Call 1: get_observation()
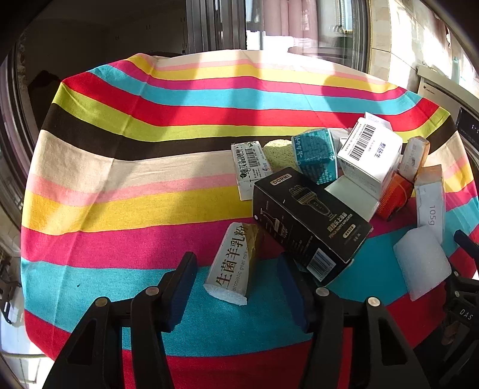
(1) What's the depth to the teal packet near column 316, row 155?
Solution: Somewhere near 11.3 centimetres.
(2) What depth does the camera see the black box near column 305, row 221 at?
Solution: It's roughly 10.2 centimetres from the lens.
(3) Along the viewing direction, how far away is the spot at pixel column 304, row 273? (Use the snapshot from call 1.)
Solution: It's about 8.8 centimetres away.
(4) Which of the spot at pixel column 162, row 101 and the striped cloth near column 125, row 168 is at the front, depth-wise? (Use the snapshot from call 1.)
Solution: Pretty sure it's the striped cloth near column 125, row 168.
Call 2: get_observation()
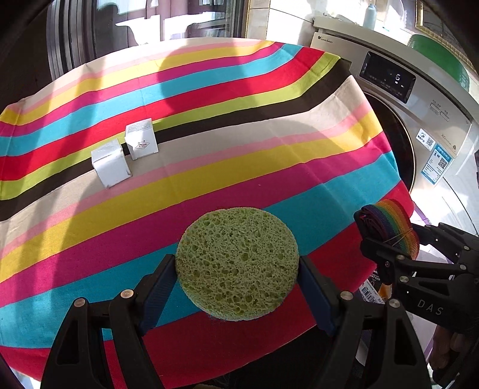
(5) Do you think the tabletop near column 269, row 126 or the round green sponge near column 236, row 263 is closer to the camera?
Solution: The round green sponge is the nearer one.
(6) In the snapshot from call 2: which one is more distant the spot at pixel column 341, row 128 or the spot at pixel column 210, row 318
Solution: The spot at pixel column 341, row 128.
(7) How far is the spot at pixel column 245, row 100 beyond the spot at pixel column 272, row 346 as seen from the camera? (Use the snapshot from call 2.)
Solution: The spot at pixel column 245, row 100 is 22.5 centimetres farther back.
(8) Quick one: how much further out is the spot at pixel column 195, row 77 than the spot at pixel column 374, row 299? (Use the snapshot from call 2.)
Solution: That's about 15.3 centimetres.
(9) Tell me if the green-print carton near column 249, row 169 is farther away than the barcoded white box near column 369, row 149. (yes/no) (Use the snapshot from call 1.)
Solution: yes
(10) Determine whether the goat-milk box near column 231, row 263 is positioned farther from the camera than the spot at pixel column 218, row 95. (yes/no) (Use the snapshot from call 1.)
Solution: no
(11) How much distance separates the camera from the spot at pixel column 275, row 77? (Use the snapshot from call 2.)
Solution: About 35.7 centimetres.
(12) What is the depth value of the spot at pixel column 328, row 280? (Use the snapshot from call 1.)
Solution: It's 10.0 centimetres away.
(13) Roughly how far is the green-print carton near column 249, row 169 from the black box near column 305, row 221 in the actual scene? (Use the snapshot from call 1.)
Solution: Approximately 8.1 centimetres.
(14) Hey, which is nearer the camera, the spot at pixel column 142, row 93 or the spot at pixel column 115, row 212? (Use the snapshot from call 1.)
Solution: The spot at pixel column 115, row 212, it seems.
